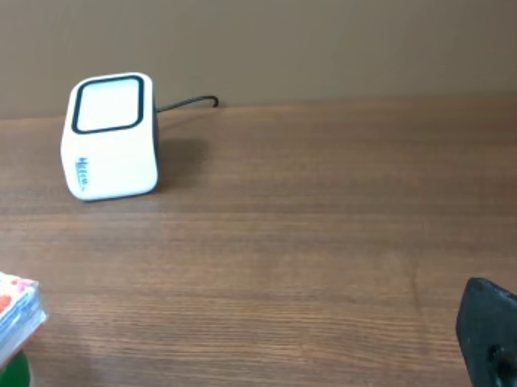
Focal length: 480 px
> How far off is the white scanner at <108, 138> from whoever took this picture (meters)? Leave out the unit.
0.45
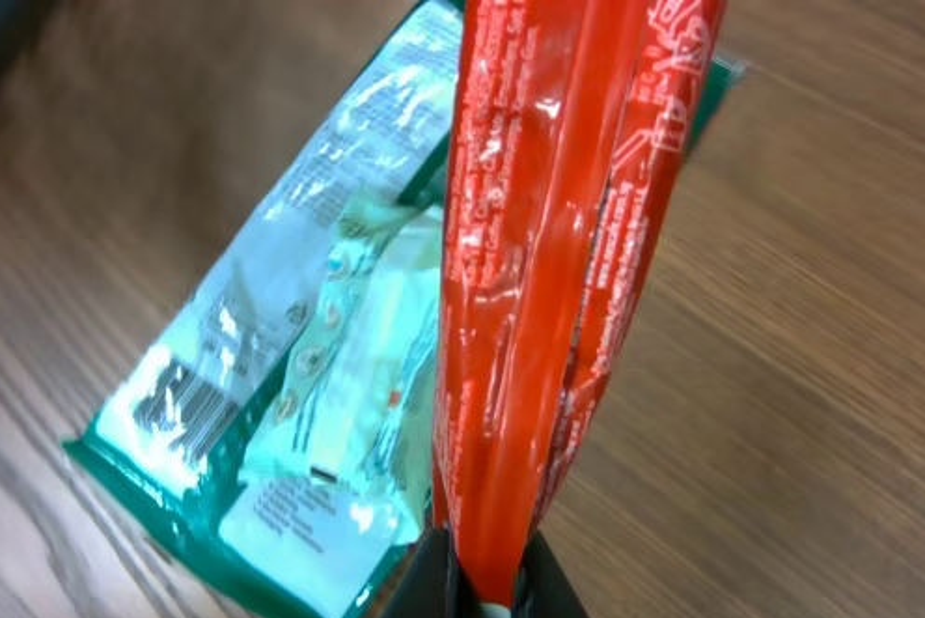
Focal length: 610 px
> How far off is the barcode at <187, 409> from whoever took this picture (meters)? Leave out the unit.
0.24
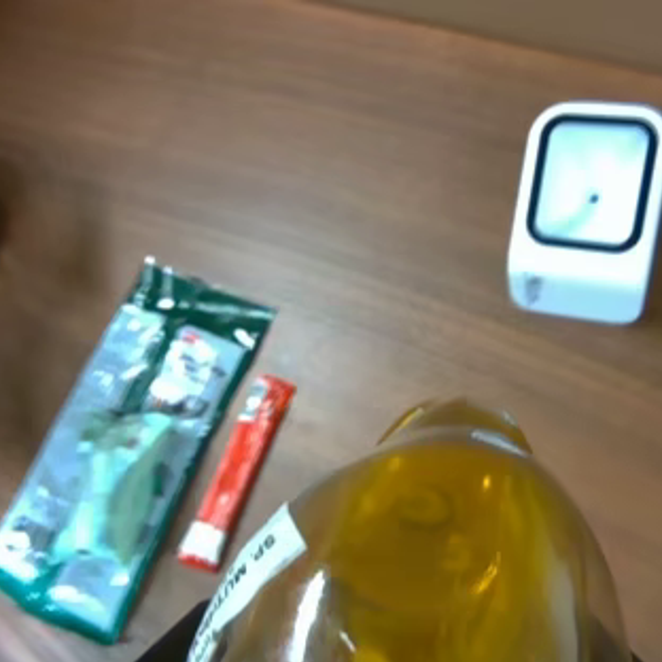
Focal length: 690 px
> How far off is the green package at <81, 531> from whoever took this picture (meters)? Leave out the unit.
0.50
